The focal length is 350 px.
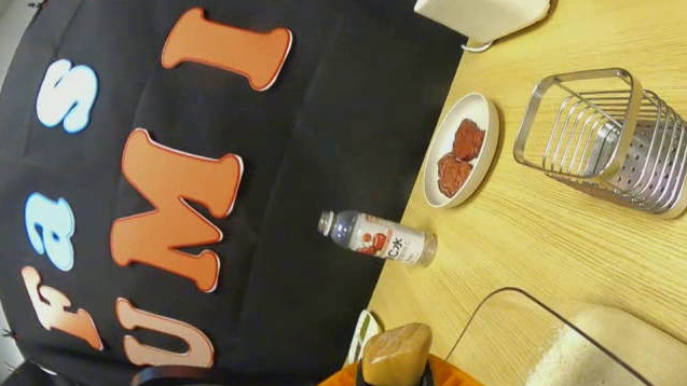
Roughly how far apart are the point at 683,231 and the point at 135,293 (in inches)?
40.85

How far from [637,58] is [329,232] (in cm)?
48.6

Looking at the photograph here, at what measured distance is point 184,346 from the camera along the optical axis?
81.8 centimetres

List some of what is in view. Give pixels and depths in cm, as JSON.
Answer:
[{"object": "wooden spoon", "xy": [396, 359], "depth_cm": 10.7}]

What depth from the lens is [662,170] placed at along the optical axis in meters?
0.146

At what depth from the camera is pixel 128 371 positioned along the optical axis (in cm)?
82.0

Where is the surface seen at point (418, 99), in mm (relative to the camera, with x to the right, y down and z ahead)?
(165, -240, 742)

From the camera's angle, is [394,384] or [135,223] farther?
[135,223]

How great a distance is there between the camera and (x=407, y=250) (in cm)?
52.7

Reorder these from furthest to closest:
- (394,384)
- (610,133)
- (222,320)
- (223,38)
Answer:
(222,320) → (223,38) → (610,133) → (394,384)

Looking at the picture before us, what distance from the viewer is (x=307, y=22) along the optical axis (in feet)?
2.246

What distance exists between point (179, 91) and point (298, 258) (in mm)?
519

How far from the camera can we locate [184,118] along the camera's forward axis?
27.83 inches

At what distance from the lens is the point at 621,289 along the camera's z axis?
0.597 ft

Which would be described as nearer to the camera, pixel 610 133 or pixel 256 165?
pixel 610 133

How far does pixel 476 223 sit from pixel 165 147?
669mm

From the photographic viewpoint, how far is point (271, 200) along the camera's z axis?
762 mm

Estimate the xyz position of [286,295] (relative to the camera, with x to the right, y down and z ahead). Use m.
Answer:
(-0.146, 0.284, 0.810)
